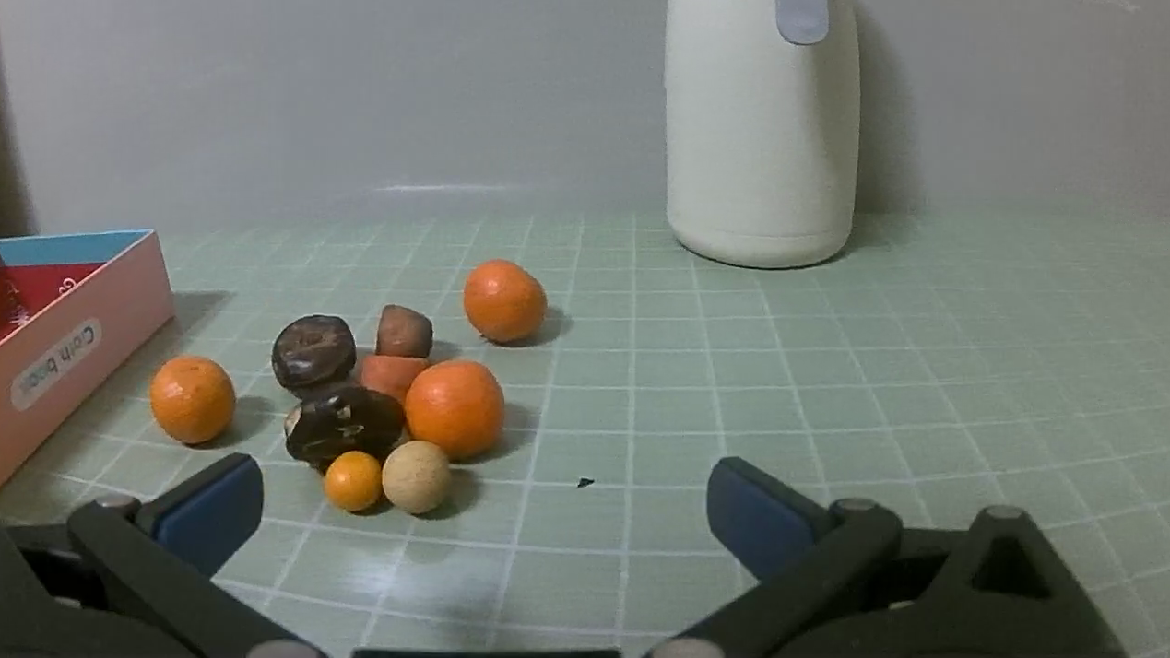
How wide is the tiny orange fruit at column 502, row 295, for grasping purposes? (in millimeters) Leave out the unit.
41
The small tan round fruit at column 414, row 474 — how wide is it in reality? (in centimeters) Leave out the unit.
2.4
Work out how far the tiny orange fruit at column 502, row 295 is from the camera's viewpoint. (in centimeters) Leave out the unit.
32.5
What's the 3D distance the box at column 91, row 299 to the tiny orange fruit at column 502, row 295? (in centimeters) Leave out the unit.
21.7
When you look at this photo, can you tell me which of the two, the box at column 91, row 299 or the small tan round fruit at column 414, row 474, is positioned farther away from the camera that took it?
box
